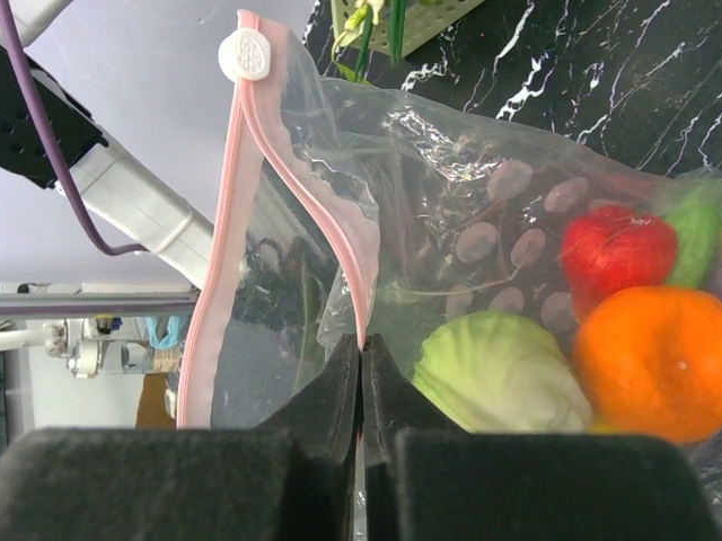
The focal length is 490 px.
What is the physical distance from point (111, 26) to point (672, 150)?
25.05 inches

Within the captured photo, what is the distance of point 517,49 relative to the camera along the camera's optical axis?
419mm

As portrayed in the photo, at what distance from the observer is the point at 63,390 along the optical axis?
93.43 inches

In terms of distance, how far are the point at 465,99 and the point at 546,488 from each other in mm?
473

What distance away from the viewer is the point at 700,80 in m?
0.31

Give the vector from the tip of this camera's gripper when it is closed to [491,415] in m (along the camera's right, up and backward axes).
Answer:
(0.059, -0.046, -0.072)

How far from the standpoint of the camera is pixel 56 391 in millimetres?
2360

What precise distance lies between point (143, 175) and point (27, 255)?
45.9 cm

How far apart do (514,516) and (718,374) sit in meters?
0.27

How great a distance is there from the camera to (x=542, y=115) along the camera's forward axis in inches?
15.74

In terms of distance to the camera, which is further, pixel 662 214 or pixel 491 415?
pixel 662 214

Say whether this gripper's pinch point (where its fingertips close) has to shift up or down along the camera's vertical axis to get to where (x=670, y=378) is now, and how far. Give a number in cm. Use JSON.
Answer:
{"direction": "down", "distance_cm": 3.3}

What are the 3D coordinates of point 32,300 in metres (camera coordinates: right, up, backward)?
(-0.500, -0.045, -0.744)

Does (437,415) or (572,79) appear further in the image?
(572,79)

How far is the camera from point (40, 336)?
1.33 meters

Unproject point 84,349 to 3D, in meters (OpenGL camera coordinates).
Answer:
(-0.525, -0.151, -0.928)

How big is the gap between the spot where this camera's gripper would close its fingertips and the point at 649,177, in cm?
27.8

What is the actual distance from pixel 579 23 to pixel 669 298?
0.799ft

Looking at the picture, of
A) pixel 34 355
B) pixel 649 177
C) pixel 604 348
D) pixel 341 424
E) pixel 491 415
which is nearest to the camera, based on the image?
pixel 341 424

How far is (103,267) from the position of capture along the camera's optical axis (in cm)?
81.3

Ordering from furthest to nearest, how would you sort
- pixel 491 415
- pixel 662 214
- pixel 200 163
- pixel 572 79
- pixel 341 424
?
1. pixel 200 163
2. pixel 572 79
3. pixel 662 214
4. pixel 491 415
5. pixel 341 424

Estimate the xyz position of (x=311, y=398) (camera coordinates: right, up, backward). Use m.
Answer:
(-0.009, -0.024, -0.090)

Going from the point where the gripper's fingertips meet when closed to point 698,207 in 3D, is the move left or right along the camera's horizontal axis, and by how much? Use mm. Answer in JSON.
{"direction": "right", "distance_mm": 204}

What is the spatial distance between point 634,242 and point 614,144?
0.380ft

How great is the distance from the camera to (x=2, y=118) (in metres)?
0.33

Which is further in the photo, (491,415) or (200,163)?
(200,163)

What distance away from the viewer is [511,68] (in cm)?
42.3
